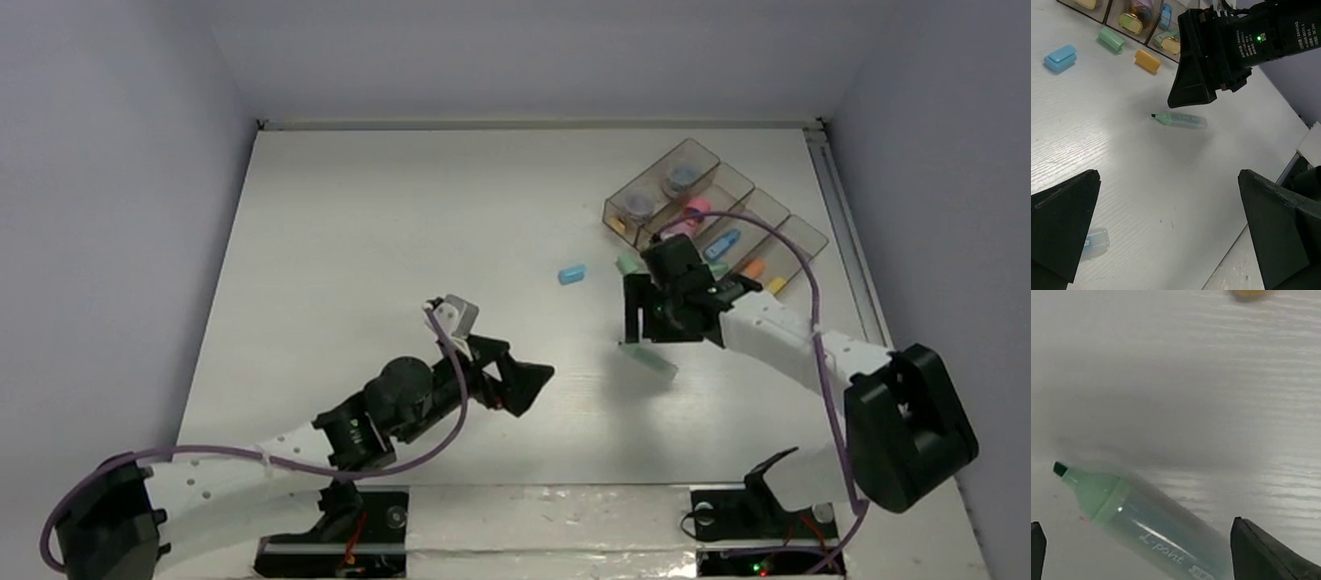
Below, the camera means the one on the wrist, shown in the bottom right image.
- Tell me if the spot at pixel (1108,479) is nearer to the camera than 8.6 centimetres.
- No
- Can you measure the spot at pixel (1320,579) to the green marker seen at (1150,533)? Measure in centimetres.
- 10.1 centimetres
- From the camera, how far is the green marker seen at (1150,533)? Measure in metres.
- I'd estimate 0.184 metres.
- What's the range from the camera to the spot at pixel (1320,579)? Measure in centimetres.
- Close to 9.2 centimetres.
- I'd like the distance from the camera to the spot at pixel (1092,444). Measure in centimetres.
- Approximately 18.0 centimetres.
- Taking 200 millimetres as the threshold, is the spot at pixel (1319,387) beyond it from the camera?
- No
